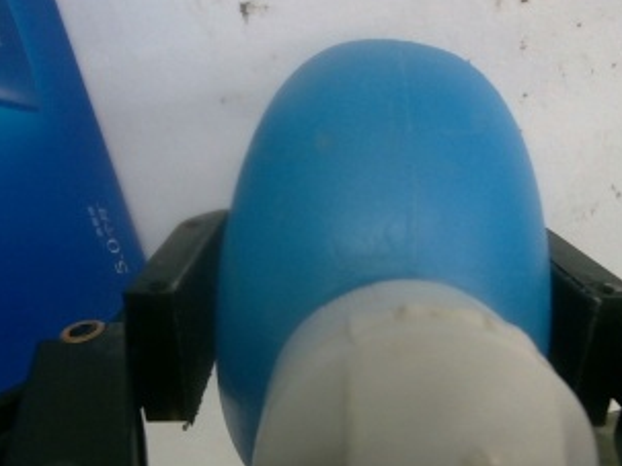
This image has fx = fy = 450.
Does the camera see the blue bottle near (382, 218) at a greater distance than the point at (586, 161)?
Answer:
no
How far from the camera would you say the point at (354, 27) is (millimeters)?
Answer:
208mm
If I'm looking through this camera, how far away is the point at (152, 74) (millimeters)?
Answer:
212mm
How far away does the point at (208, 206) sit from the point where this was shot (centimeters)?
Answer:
22.4cm
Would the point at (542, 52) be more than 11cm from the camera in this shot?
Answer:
yes
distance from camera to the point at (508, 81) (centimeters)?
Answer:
21.2cm
